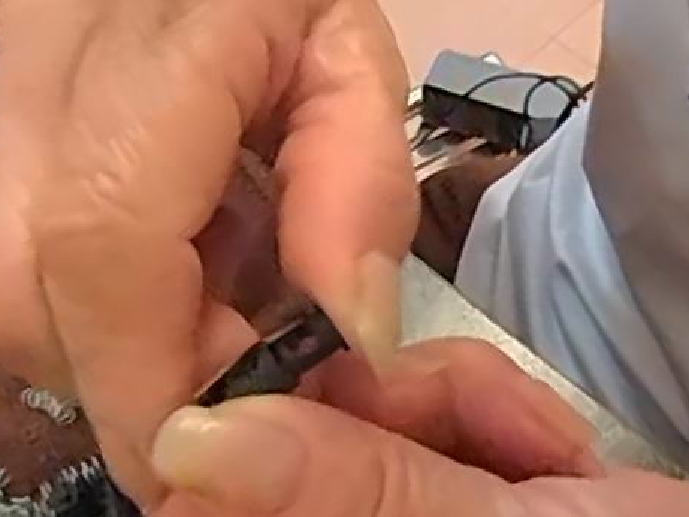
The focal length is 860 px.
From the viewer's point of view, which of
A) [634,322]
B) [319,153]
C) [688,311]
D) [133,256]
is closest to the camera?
[133,256]

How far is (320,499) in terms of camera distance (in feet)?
0.391

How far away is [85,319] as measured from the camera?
0.117 m

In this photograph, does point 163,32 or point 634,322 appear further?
point 634,322

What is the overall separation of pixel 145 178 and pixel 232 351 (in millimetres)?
30

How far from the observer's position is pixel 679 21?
22.2 cm

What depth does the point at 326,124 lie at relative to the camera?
14.2cm

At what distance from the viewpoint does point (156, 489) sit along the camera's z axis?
0.428 feet

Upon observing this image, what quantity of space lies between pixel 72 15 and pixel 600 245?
0.863ft

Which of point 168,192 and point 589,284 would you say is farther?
point 589,284

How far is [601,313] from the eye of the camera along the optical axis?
13.09 inches

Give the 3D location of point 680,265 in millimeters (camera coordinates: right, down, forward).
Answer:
(103, 2, 265)

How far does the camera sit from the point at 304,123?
14.5cm

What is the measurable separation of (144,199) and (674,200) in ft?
0.612

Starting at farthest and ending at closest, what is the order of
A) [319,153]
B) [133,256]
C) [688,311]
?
[688,311] > [319,153] > [133,256]

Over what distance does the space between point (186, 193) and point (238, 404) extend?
1.22 inches

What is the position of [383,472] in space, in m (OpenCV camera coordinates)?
(0.005, 0.030, 0.119)

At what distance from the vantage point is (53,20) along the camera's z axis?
127 mm

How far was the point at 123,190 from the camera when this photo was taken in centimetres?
11.5

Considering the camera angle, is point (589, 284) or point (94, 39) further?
point (589, 284)

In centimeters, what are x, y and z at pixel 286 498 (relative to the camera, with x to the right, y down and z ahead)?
(-0.8, 3.4, 12.0)
